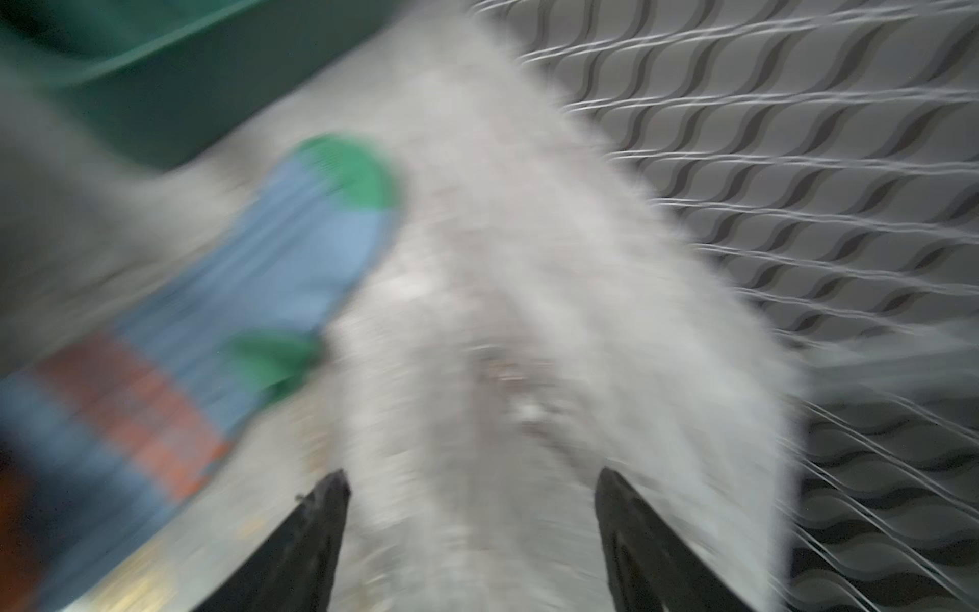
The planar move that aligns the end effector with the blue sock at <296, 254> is 121 millimeters left and 5 millimeters up.
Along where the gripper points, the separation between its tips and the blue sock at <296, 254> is 169 millimeters.
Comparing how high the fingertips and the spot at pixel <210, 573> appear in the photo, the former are higher.
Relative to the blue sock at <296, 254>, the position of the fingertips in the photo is lower.
